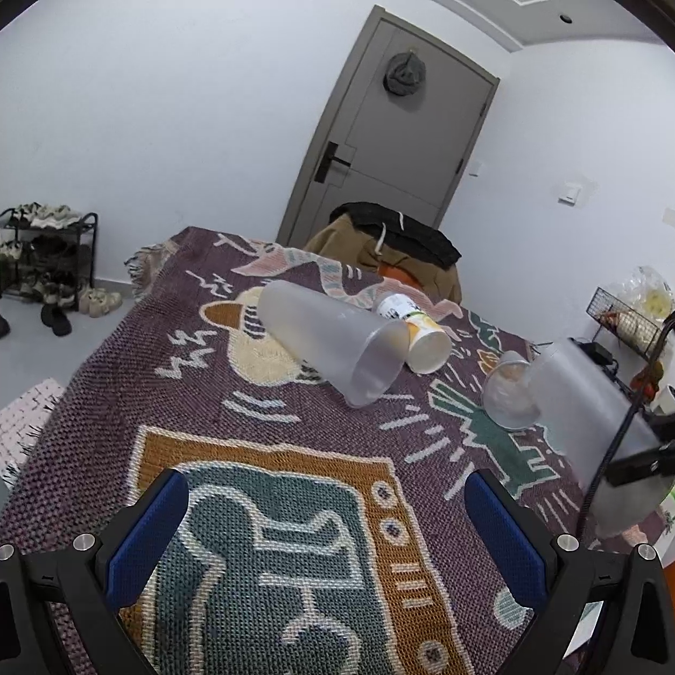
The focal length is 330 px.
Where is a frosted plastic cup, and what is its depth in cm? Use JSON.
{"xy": [355, 348], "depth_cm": 25.6}
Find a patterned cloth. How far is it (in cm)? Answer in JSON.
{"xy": [325, 564], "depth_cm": 16.2}
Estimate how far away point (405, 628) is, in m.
0.140
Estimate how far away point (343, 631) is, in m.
0.130
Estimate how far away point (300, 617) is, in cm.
13.1
